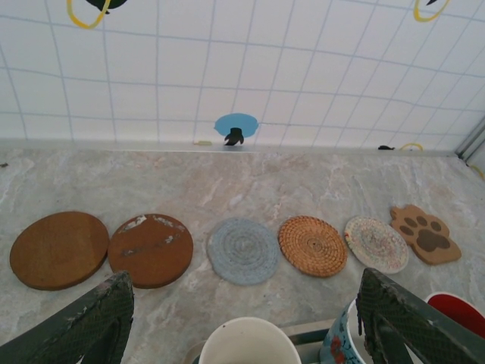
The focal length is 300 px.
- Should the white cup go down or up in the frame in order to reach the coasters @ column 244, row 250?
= up
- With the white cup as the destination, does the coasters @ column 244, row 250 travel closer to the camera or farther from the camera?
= closer
